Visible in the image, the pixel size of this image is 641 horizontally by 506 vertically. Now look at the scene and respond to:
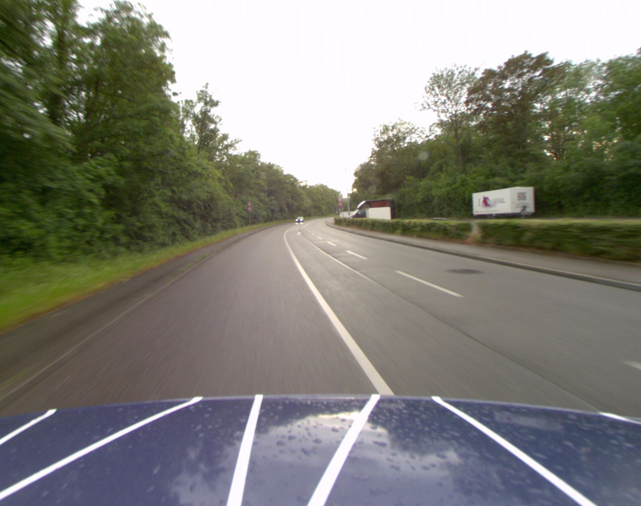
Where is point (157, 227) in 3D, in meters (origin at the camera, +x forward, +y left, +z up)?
(16.61, 8.53, 1.29)

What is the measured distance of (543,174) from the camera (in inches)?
1391

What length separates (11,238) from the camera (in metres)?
7.67

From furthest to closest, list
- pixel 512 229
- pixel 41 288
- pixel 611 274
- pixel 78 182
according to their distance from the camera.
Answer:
pixel 512 229, pixel 78 182, pixel 611 274, pixel 41 288

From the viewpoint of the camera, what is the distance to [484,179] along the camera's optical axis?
43.1 meters

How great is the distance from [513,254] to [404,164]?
54.2 m

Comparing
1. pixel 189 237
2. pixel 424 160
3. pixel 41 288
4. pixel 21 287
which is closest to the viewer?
pixel 21 287

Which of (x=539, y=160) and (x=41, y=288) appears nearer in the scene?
(x=41, y=288)

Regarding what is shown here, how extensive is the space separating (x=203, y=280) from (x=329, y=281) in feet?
11.3

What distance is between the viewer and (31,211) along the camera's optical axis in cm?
825

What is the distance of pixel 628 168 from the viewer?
2745 cm

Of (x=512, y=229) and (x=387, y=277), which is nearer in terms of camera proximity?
(x=387, y=277)

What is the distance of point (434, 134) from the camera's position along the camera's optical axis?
192 feet

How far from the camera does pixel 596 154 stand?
98.7 ft

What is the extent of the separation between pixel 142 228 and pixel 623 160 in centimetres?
3245

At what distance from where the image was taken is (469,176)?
45010 millimetres

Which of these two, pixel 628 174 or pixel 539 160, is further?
pixel 539 160

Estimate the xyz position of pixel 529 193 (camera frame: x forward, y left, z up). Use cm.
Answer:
(3560, -1871, 574)

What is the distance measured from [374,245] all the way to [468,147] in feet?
126

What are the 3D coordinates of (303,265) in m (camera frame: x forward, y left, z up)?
(12.16, 0.72, -0.39)

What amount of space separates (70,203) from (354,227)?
28.6 metres

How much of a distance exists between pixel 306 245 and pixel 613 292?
46.3 ft

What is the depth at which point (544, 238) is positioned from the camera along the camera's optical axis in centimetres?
1160
